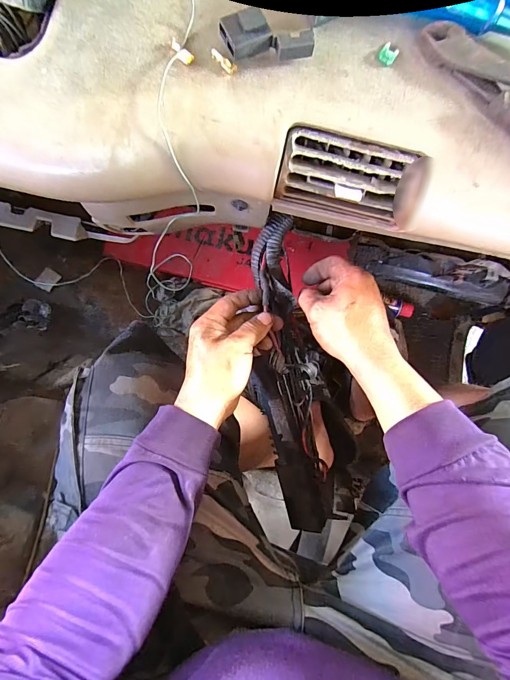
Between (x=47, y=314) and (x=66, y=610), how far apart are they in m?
0.63

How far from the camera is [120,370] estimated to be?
390 millimetres

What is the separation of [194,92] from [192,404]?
0.818 feet

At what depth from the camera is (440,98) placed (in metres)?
0.25

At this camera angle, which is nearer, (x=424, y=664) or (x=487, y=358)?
(x=424, y=664)

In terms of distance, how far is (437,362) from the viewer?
2.739 feet

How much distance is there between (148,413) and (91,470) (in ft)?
0.26

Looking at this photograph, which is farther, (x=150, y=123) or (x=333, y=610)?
(x=333, y=610)

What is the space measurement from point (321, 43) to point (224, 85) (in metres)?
0.08

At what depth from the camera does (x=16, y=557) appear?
0.39m

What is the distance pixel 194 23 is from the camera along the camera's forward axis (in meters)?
0.24

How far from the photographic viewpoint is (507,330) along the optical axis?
0.83 metres

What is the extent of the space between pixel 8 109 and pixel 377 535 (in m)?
0.48

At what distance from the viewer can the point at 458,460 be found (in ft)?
0.88

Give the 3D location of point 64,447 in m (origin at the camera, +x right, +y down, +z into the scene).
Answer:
(-0.207, 0.118, 0.376)

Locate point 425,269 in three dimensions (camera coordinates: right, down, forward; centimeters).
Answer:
(29.4, -12.2, 59.4)

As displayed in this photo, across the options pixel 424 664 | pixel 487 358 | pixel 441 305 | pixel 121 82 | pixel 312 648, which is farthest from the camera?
pixel 487 358

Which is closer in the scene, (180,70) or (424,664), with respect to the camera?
(180,70)

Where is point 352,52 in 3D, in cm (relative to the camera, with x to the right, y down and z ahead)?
(7.0, -20.5, 24.6)

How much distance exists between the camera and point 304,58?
24.3 cm

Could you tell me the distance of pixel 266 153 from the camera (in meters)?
0.24

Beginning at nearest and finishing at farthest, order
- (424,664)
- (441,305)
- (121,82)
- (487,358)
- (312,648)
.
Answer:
(121,82)
(312,648)
(424,664)
(441,305)
(487,358)

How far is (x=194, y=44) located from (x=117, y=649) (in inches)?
17.71
